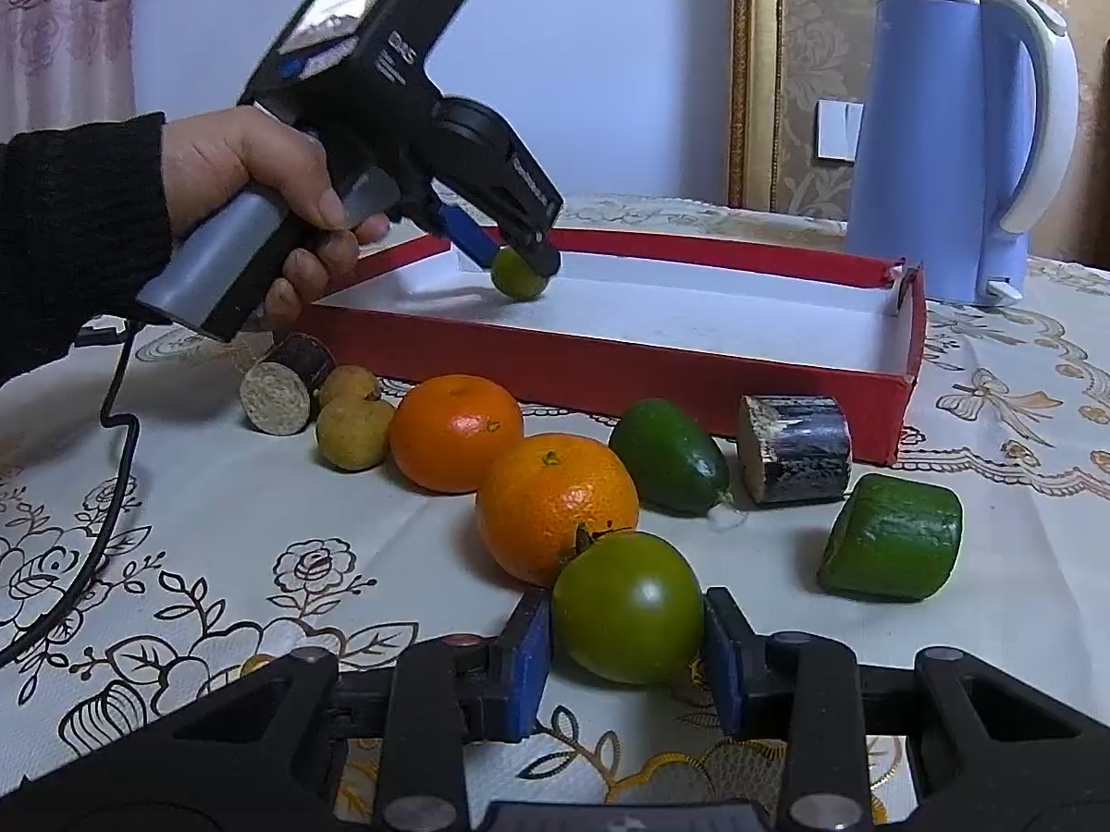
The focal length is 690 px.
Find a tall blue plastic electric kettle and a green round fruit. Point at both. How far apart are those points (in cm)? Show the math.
Tall blue plastic electric kettle: at (973, 90), depth ≈ 38.5 cm
Green round fruit: at (629, 598), depth ≈ 12.8 cm
Difference across the image ≈ 36.1 cm
Depth difference = 38.5 - 12.8 = 25.7 cm
Straight-line distance = sqrt(difference across the image^2 + depth difference^2) = sqrt(36.1^2 + 25.7^2) = 44.3 cm
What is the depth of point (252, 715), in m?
0.075
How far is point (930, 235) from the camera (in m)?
0.437
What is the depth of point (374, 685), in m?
0.091
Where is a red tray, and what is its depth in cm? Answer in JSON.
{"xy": [701, 323], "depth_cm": 37.8}
